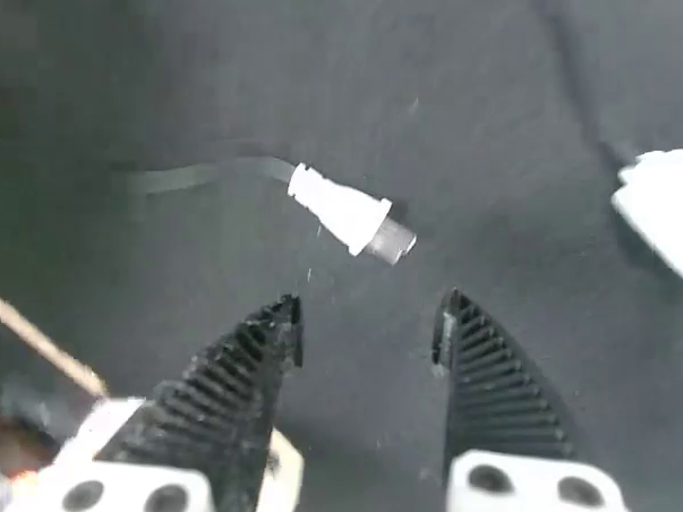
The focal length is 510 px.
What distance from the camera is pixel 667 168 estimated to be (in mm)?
196

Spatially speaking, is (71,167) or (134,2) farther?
(71,167)

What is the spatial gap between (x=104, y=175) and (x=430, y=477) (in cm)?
22.1

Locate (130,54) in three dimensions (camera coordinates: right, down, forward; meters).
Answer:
(-0.075, -0.072, 0.183)

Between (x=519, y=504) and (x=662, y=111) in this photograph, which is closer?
(x=519, y=504)

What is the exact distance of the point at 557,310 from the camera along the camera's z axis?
0.230 meters

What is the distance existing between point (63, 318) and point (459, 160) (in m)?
0.188

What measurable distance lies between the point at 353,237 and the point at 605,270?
0.108m

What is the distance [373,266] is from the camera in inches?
8.70

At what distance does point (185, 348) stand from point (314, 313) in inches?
2.52

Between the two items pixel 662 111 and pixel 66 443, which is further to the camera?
pixel 66 443

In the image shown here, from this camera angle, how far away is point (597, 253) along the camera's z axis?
0.216 metres

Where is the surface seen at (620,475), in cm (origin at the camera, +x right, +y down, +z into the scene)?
(14.8, 11.7, 27.8)

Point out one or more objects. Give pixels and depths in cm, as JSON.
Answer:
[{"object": "small white two-prong plug", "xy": [347, 219], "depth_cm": 21.1}, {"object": "chunky white socket block", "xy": [668, 210], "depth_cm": 19.5}]

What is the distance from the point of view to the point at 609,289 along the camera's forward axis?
0.736 feet

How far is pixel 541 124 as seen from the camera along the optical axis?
0.192 meters

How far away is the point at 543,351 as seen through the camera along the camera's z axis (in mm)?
241

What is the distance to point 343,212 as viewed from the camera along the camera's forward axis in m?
0.209
